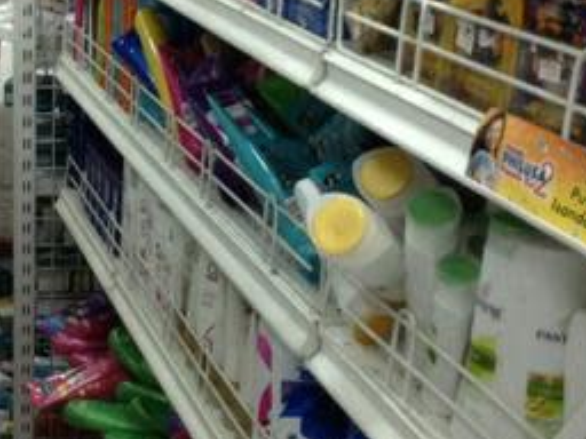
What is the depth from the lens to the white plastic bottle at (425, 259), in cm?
115.9
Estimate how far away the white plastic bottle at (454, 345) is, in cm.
109.6
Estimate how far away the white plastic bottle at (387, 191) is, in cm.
123.0
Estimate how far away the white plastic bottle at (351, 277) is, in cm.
119.8
